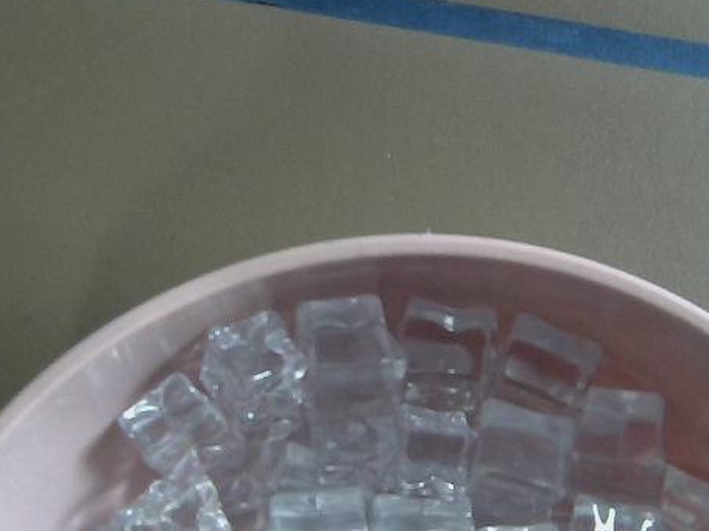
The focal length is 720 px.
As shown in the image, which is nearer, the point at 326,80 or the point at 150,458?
the point at 150,458

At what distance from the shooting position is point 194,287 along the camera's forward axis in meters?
0.13

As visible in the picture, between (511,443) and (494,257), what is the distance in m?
0.07

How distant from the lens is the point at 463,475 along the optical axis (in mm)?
173

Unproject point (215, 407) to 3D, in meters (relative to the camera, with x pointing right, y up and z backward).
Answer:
(-0.033, -0.034, -0.172)

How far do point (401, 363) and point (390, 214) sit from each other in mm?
62

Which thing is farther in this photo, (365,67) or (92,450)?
(365,67)

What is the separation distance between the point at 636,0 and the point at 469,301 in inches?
4.50

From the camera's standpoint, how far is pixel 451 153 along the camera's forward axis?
8.66 inches

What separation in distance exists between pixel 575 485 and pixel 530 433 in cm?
1.7

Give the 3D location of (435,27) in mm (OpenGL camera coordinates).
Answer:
(25, 72, -218)

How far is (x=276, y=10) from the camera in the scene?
0.723 ft

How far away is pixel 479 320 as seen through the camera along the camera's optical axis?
0.18 m

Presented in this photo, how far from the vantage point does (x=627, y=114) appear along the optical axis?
0.710 ft

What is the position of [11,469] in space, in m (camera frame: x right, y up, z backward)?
(-0.066, -0.040, -0.144)

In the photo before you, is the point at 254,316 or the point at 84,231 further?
the point at 84,231

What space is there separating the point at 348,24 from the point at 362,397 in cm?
11.5

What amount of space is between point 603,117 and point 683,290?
2.34 inches

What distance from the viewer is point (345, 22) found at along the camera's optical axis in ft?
0.72

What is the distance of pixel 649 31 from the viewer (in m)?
0.21

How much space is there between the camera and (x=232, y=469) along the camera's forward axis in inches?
6.91
